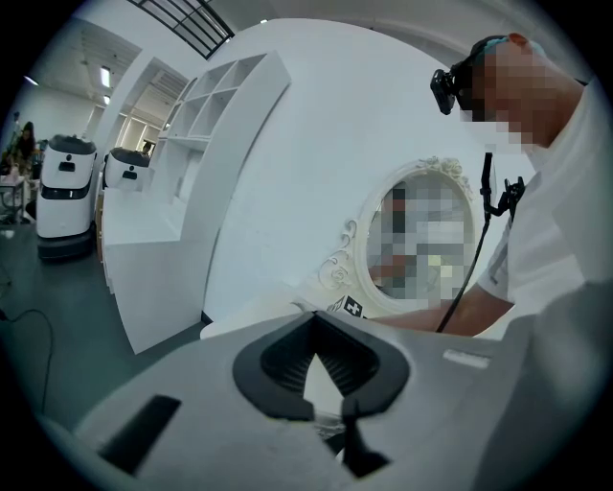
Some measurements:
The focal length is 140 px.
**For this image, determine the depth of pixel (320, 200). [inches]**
24.4

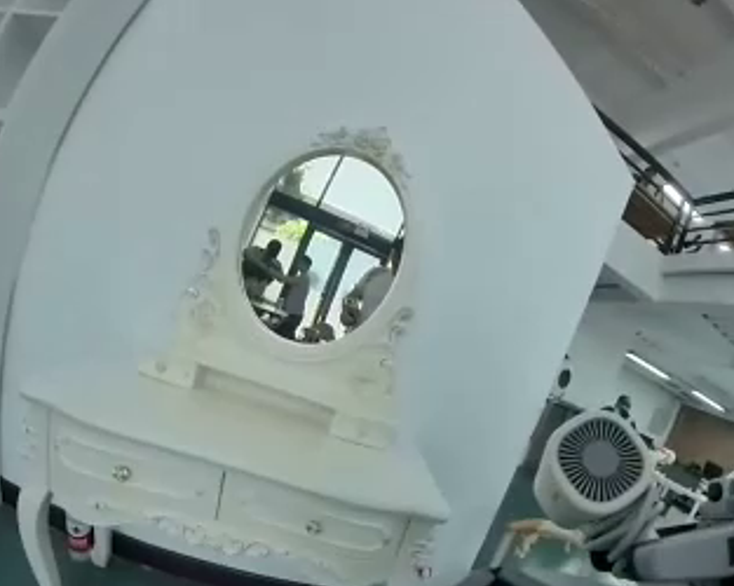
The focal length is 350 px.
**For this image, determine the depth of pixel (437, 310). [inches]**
44.1

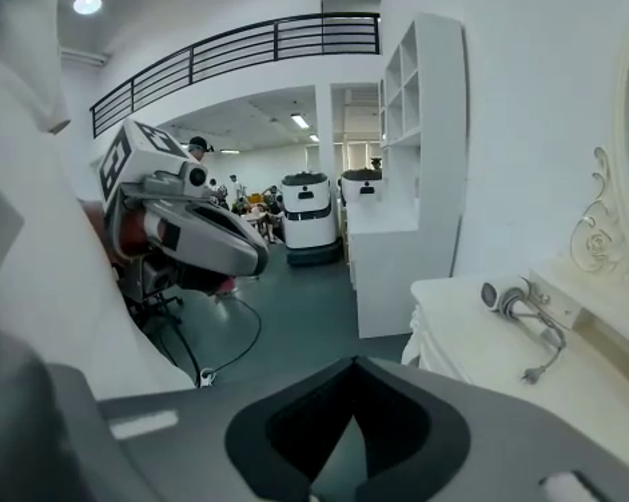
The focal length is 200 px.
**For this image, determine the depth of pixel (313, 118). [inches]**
163.3

